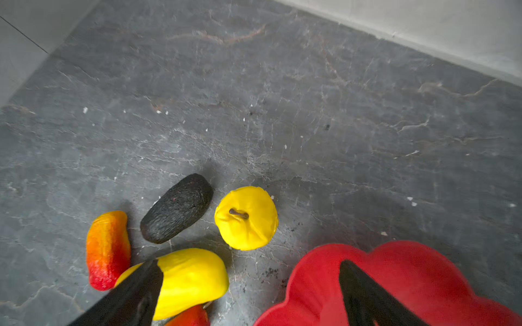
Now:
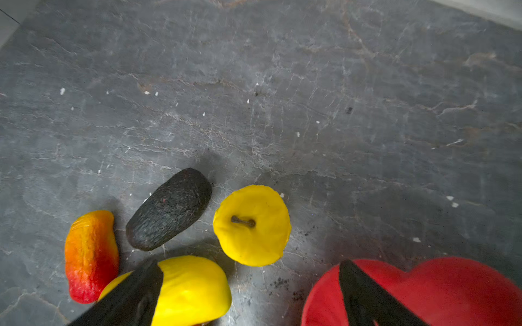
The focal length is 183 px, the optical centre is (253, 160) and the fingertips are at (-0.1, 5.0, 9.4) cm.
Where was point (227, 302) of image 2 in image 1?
[226, 283]
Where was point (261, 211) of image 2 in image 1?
[253, 205]
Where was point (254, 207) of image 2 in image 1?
[248, 202]
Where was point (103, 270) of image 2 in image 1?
[118, 261]
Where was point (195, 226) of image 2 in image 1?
[197, 224]
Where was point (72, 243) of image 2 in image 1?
[94, 237]
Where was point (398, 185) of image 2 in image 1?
[368, 188]
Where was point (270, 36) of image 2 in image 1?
[262, 67]
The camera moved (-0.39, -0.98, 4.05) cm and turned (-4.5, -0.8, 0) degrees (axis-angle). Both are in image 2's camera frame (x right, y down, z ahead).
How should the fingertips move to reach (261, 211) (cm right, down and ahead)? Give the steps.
In image 1: (253, 205)
Lens distortion: small
With the camera's turn undone = (253, 205) rotated by (4.5, 0.8, 0) degrees = (256, 190)
Parallax in y = 190 − 211 = -21 px
Pixels from centre = 190 − 160 = 30 px
Depth = (focal length × move down − pixels from centre × move ahead) ÷ parallax = (183 × (-0.98) − 30 × 4.05) ÷ (-21) = (-179.34 − 121.5) ÷ (-21) = -300.84 ÷ (-21) = 14.3 cm
Right of the camera ≈ 0.6 cm
Down from the camera ≈ 3.7 cm
Offset = (right, down, depth) − fingertips = (0.6, 3.7, 14.3) − (-0.1, 5.0, 9.4) = (0.7, -1.3, 4.9) cm
Would the fingertips close on that exact spot? no
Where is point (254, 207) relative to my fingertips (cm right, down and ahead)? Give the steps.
In image 1: (248, 202)
Lens distortion: small
With the camera's turn undone = (248, 202) rotated by (4.5, 0.8, 0) degrees = (251, 187)
Parallax in y = 187 − 207 = -20 px
Pixels from centre = 187 − 160 = 27 px
Depth = (focal length × move down − pixels from centre × move ahead) ÷ parallax = (183 × (-0.98) − 27 × 4.05) ÷ (-20) = (-179.34 − 109.35) ÷ (-20) = -288.69 ÷ (-20) = 14.4 cm
Right of the camera ≈ 0.0 cm
Down from the camera ≈ 3.5 cm
Offset = (right, down, depth) − fingertips = (0.0, 3.5, 14.4) − (-0.1, 5.0, 9.4) = (0.1, -1.5, 5.0) cm
Would the fingertips close on that exact spot? no
